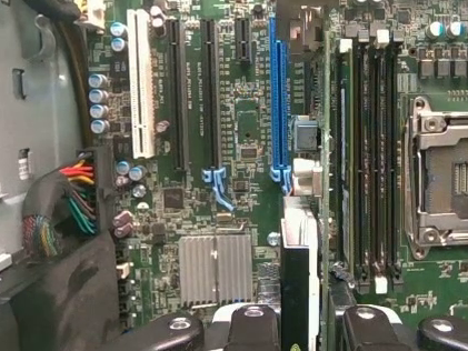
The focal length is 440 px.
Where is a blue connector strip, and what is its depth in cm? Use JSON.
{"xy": [213, 177], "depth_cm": 26.0}
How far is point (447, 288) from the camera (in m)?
0.282
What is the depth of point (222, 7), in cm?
26.4
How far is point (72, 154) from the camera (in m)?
0.256
